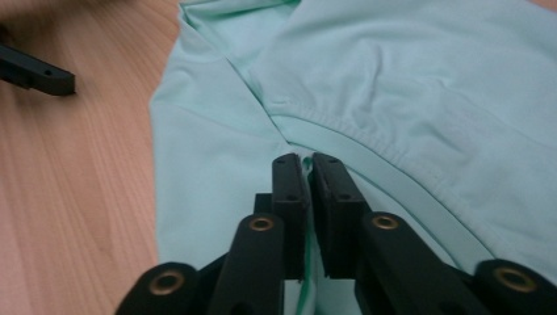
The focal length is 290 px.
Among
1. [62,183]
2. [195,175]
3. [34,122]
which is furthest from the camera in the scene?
[34,122]

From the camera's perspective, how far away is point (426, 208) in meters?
0.115

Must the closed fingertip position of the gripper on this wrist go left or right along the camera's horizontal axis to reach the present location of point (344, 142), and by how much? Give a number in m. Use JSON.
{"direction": "right", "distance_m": 0.022}

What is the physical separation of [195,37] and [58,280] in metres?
0.149

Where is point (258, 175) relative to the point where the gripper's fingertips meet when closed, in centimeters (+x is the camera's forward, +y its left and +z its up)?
(0.4, 1.7, -0.1)

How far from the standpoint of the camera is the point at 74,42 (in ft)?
0.667

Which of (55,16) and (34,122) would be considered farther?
(55,16)

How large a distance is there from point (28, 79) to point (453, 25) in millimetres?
235

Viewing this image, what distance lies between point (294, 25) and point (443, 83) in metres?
0.085

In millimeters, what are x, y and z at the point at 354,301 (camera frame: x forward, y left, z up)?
(88, -24, -45)

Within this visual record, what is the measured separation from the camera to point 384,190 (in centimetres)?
12.1

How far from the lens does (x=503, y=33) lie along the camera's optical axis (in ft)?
0.469

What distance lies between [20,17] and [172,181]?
0.225 meters

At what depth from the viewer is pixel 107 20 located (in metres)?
0.209

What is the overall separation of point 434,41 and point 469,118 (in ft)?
0.162

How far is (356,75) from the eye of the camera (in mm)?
150

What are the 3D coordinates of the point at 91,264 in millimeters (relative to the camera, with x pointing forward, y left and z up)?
(130, 85, -49)

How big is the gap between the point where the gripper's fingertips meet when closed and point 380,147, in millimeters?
43

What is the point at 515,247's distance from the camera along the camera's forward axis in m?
0.104

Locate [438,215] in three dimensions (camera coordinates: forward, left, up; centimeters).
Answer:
(11.3, -6.4, -2.3)

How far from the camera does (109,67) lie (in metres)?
0.186

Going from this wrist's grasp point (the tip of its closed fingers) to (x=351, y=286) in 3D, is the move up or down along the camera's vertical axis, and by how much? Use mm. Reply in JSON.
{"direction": "down", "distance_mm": 34}

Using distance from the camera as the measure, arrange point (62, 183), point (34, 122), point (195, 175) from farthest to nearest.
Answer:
point (34, 122) > point (62, 183) > point (195, 175)

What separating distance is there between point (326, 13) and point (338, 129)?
72 mm

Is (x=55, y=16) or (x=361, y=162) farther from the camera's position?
(x=55, y=16)

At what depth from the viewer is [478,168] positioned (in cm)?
11.8
